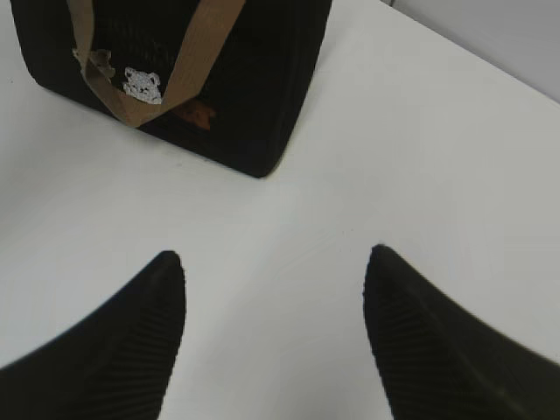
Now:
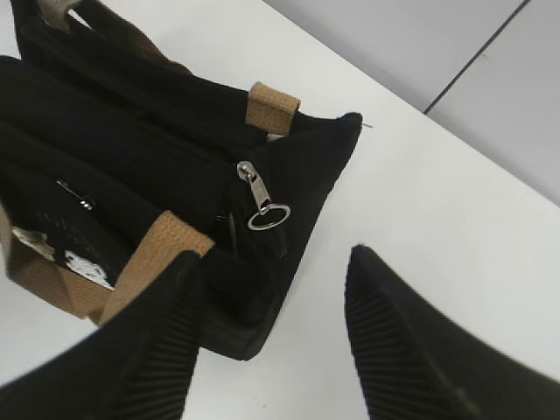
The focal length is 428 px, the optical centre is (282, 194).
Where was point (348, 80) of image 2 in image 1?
out of view
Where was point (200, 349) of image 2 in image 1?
[228, 170]
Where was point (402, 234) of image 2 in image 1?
[380, 91]
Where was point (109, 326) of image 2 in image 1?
on the gripper
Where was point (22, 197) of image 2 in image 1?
[100, 5]
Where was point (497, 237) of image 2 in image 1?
[454, 92]
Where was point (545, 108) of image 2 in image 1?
out of view
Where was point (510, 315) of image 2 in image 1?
[468, 144]
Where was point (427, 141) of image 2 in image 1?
[395, 26]
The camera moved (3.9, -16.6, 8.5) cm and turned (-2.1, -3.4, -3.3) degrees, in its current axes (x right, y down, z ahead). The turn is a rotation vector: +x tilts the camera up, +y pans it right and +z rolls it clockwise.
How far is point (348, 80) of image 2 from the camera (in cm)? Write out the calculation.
Match in image 1: out of view, so can't triangulate
Depth ≈ 45.5 cm
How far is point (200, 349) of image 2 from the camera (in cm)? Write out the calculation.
Match in image 1: (228, 170)
Lens distortion: small
Corrected for the turn = (228, 170) rotated by (2.1, 3.4, 3.3) degrees = (255, 152)
Disparity in y = 152 − 349 = -197 px
Pixels from centre = 152 − 194 = -42 px
Depth = (focal length × move down − pixels from centre × move ahead) ÷ disparity = (428 × (-16.6) − (-42) × 8.5) ÷ (-197) = (-7104.8 − (-357)) ÷ (-197) = -6747.8 ÷ (-197) = 34.3 cm
